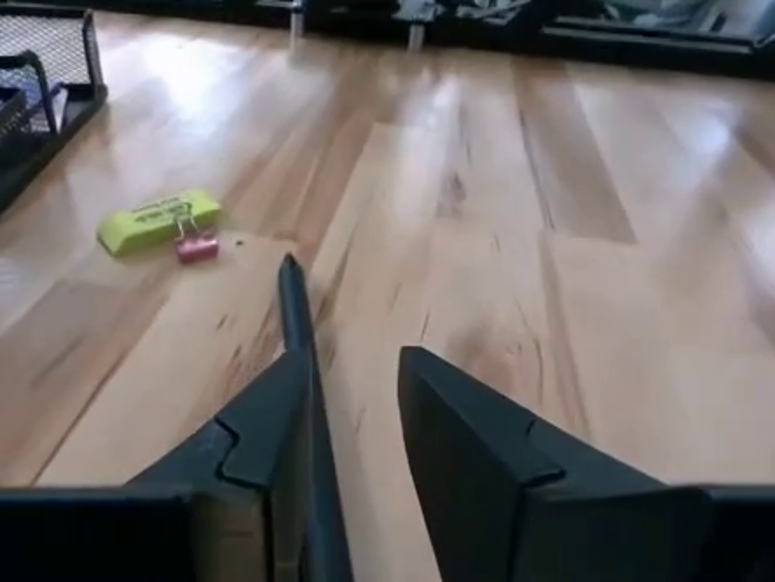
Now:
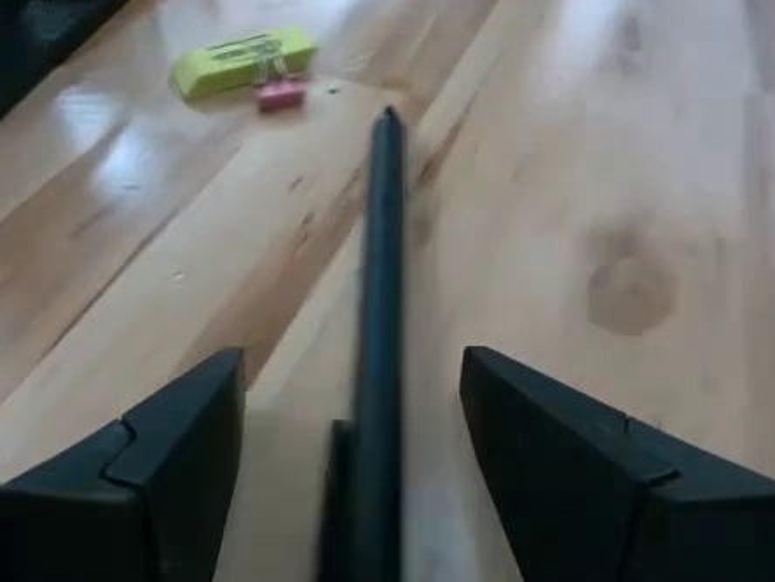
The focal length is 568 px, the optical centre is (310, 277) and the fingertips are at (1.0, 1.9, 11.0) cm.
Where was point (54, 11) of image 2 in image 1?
out of view
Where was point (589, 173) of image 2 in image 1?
[442, 298]
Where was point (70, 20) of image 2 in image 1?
out of view
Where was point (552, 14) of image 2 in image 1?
[397, 175]
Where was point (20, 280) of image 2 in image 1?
out of view
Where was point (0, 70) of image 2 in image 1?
out of view
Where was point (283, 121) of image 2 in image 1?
[202, 271]
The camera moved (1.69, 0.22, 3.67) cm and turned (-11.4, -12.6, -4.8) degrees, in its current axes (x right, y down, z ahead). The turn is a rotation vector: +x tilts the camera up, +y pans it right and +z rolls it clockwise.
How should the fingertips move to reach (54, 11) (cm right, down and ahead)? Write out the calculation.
In image 1: out of view, so can't triangulate
Estimated depth ≈ 20.8 cm
Right of the camera = (x − centre x) × depth / focal length = (54 − 310) × 20.8 / 568 = -9.4 cm
Down from the camera = (y − centre y) × depth / focal length = (11 − 277) × 20.8 / 568 = -9.7 cm
Offset = (right, down, depth) − fingertips = (-9.4, -9.7, 20.8) − (1.0, 1.9, 11.0) = (-10.4, -11.6, 9.8) cm
Would the fingertips close on that exact spot? no
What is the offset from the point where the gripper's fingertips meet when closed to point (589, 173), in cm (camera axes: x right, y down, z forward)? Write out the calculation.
In image 1: (442, 298)
Lens distortion: small
Corrected for the turn = (442, 298) rotated by (11.4, 12.6, 4.8) degrees = (588, 199)
Parallax in y = 199 − 173 = 26 px
Pixels from centre = 199 − 277 = -78 px
Depth = (focal length × move down − pixels from centre × move ahead) / parallax = (568 × 0.22 − (-78) × 3.67) / 26 = (124.96 − (-286.26)) / 26 = 411.22 / 26 = 15.8 cm
Right of the camera = (x − centre x) × depth / focal length = (589 − 310) × 15.8 / 568 = 7.8 cm
Down from the camera = (y − centre y) × depth / focal length = (173 − 277) × 15.8 / 568 = -2.9 cm
Offset = (right, down, depth) − fingertips = (7.8, -2.9, 15.8) − (1.0, 1.9, 11.0) = (6.8, -4.8, 4.8) cm
Would the fingertips close on that exact spot? no
